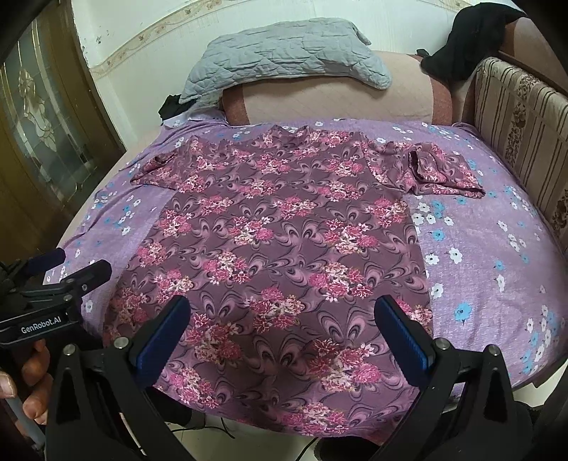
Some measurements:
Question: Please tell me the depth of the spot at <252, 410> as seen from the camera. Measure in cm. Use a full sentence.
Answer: The spot at <252, 410> sits 17.0 cm from the camera.

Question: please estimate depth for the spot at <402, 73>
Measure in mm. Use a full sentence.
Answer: From where the picture was taken, the spot at <402, 73> is about 457 mm away.

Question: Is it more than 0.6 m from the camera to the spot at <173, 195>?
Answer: no

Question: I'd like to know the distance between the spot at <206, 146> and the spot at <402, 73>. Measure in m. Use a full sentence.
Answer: A straight line from the spot at <206, 146> to the spot at <402, 73> would be 0.618 m long.

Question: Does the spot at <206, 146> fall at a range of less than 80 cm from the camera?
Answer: yes

